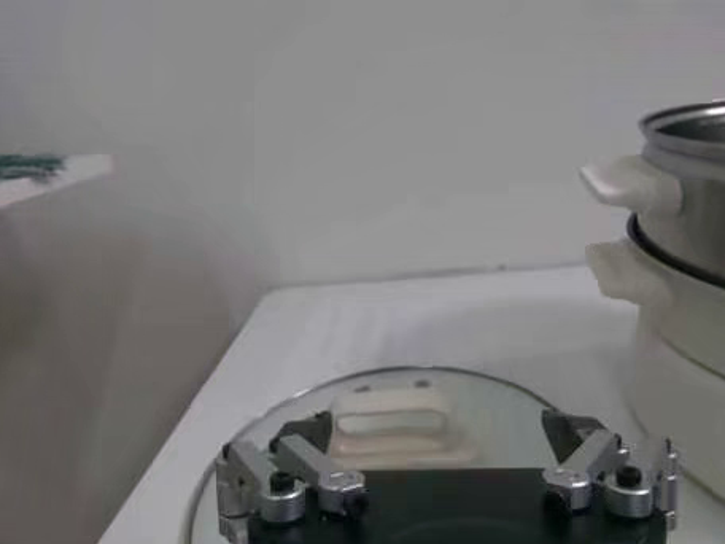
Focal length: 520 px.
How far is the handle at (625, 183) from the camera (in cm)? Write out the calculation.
Real size ≈ 6.0 cm
Endpoints: (582, 180), (678, 187)
Apparent size = sqrt((678 - 582)^2 + (187 - 180)^2) = 96 px
Distance from the camera = focal length * real size / apparent size = 520 * 6.0 / 96 = 32.5 cm
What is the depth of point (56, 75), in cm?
61.1
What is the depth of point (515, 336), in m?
0.54
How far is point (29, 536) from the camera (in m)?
0.93
